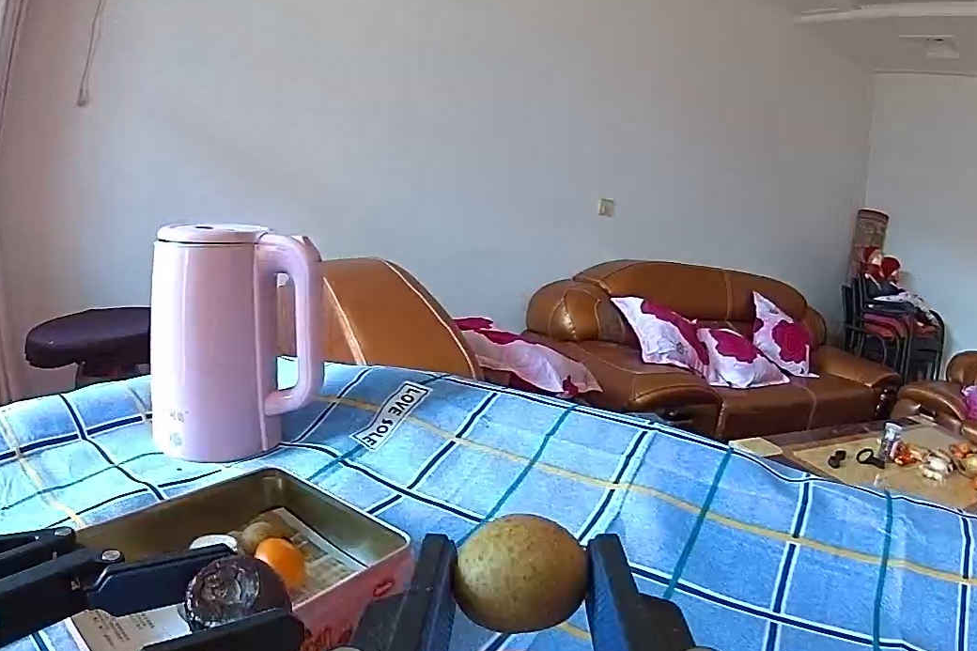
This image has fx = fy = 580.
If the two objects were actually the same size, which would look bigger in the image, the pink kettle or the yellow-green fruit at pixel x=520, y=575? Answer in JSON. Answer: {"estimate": "the yellow-green fruit"}
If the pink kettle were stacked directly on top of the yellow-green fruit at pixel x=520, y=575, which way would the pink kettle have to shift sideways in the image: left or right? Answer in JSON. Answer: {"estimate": "right"}
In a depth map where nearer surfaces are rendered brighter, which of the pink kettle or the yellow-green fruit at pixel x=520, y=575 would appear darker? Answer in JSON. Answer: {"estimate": "the pink kettle"}
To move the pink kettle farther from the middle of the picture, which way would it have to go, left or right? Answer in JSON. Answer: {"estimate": "left"}
